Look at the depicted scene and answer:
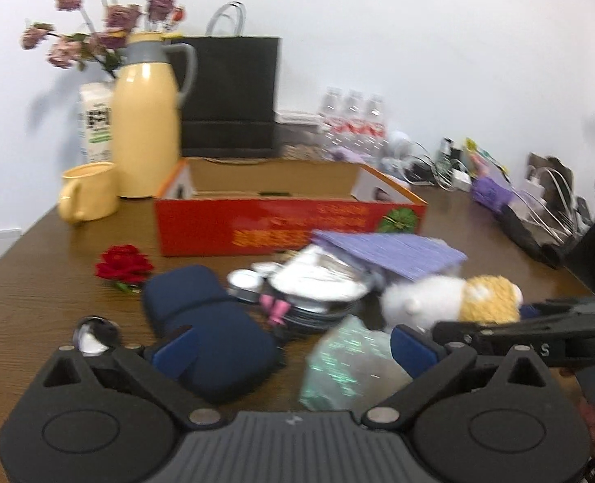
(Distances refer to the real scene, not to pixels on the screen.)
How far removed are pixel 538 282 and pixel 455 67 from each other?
2.540 feet

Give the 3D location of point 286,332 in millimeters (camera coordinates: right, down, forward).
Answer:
(-9, 73, 238)

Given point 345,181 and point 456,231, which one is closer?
point 456,231

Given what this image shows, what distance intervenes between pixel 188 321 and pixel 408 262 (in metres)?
0.189

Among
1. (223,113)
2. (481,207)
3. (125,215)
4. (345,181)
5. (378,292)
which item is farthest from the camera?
(481,207)

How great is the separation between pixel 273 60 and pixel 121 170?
394 millimetres

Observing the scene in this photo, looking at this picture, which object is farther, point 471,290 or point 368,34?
point 368,34

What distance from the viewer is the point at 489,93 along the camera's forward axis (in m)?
0.839

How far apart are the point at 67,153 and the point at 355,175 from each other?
77.4cm

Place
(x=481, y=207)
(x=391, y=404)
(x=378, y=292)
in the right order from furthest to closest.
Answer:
(x=481, y=207) > (x=378, y=292) > (x=391, y=404)

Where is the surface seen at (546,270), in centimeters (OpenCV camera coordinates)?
(43.4, 4.6, 39.7)

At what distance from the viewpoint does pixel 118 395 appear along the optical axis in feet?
0.195

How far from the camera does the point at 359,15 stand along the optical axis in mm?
669

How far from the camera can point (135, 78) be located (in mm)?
426

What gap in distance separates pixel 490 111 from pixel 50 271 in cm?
126.9

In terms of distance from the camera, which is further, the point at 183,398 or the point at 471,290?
the point at 471,290

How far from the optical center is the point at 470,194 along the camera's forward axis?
80.4cm

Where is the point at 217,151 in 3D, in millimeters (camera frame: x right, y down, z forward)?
(-182, -208, 659)

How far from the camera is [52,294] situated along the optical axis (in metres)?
0.248

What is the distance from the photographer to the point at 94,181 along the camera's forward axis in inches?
15.53

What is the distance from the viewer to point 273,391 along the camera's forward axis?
19.2 centimetres

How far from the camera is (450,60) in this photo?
767mm

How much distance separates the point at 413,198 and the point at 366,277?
182 millimetres
